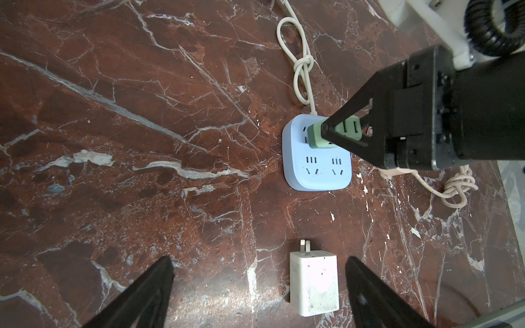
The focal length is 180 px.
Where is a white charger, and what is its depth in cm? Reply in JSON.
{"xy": [314, 286], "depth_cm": 21.0}
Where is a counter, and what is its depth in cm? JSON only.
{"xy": [142, 113], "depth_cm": 20.8}
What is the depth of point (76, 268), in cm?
16.5
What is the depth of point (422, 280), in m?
0.318
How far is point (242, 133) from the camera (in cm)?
24.7
